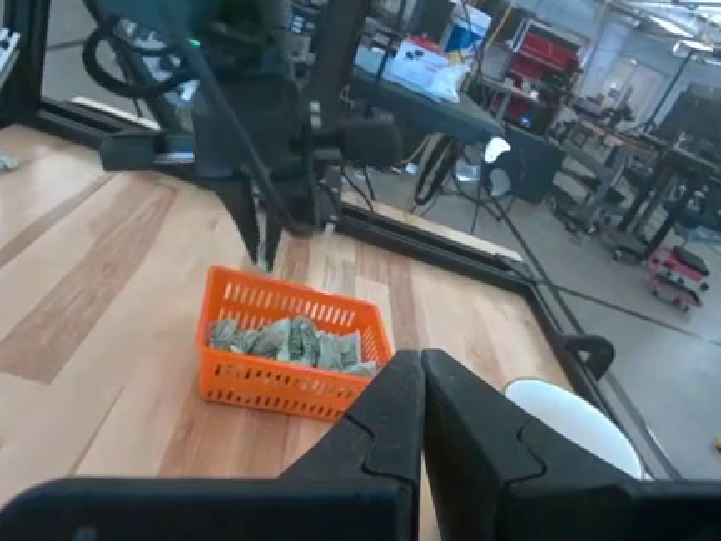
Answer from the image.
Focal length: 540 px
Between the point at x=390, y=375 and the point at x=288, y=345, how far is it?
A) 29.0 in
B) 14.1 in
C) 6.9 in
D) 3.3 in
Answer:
B)
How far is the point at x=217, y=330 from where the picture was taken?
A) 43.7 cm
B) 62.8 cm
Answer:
A)
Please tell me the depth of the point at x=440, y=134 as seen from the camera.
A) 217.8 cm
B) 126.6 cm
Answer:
B)
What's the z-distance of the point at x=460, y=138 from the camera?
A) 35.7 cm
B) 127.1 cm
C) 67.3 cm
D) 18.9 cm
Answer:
B)
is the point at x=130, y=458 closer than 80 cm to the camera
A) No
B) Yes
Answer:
B)
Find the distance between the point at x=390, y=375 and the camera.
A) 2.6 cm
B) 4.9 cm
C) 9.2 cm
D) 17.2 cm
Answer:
C)
